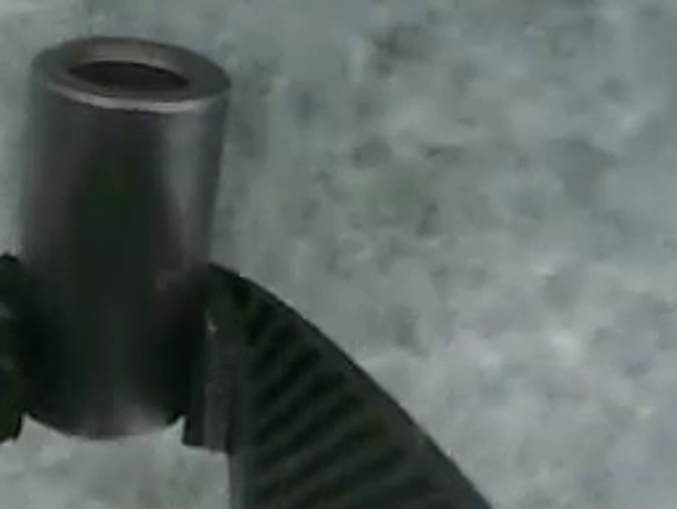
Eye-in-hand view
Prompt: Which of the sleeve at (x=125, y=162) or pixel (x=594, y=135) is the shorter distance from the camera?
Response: The sleeve at (x=125, y=162)

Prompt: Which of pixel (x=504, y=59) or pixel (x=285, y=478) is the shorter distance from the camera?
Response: Pixel (x=285, y=478)

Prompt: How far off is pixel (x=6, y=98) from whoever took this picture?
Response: 11.8 centimeters

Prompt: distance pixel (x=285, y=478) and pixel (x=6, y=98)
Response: 4.8 centimeters

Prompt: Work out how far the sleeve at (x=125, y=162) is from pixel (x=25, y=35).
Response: 2.3 centimeters

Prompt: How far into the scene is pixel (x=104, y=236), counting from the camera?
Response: 10.7 centimeters

